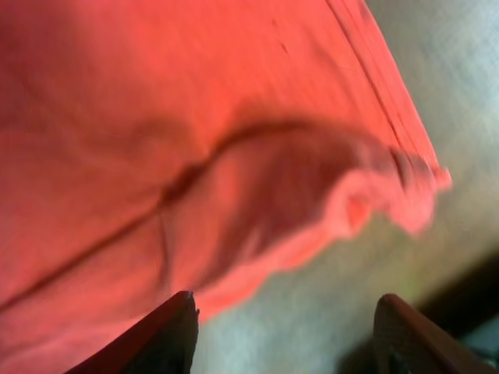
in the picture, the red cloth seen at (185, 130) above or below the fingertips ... above
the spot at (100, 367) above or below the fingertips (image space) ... below
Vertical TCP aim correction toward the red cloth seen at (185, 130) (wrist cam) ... up
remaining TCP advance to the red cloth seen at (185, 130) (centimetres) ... 12
